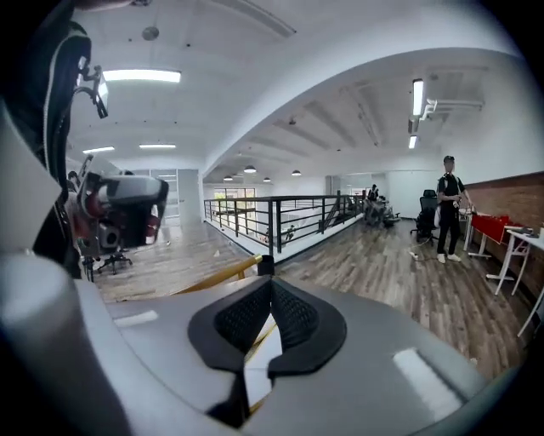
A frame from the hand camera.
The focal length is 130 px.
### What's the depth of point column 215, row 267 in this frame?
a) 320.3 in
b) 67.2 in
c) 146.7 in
b) 67.2 in

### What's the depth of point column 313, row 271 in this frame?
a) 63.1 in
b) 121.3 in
a) 63.1 in

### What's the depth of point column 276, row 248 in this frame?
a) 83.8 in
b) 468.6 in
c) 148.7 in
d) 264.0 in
a) 83.8 in

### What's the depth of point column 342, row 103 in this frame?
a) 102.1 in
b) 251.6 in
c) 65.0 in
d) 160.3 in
a) 102.1 in

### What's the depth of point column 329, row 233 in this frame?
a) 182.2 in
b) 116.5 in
b) 116.5 in

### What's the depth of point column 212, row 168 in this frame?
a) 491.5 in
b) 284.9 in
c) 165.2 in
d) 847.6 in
c) 165.2 in

